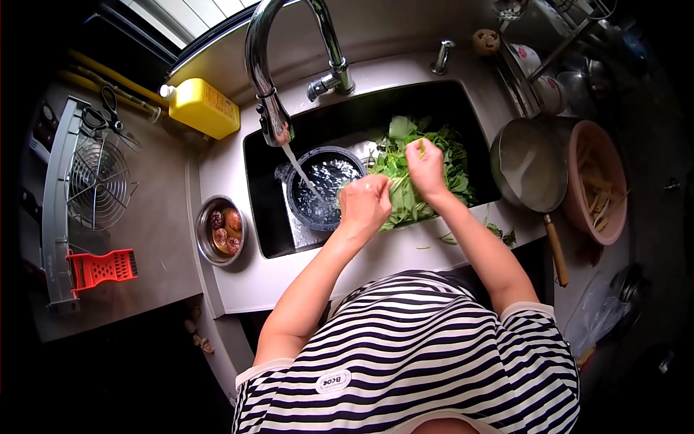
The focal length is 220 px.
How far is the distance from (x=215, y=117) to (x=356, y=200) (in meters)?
0.442

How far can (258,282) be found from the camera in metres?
0.511

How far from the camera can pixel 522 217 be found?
0.446m

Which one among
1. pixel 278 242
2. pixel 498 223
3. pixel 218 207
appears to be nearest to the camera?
pixel 498 223

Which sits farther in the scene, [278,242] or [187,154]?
[278,242]

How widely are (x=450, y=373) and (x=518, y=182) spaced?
0.452 metres

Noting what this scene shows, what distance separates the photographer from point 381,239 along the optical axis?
48.2cm

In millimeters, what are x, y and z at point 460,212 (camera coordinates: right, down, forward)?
(162, -22, 332)

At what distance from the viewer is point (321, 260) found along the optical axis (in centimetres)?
31.9

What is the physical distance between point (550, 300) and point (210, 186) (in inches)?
41.31

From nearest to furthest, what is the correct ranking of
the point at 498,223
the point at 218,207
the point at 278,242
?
the point at 498,223
the point at 218,207
the point at 278,242

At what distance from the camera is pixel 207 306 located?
0.474 m

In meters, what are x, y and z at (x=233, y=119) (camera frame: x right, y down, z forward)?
(-0.340, -0.286, 0.478)

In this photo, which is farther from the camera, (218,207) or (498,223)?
(218,207)

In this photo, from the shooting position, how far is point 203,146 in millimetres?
511

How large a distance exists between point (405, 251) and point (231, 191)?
0.468m

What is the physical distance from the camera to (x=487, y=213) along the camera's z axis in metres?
0.456

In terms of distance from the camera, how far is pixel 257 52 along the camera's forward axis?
6.94 inches

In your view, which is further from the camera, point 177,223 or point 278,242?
point 278,242

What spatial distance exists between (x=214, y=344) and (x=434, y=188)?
68.2cm

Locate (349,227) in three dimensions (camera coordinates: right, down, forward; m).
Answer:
(-0.015, 0.002, 0.318)

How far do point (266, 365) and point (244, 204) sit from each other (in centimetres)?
41.8

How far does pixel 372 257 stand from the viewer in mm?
485
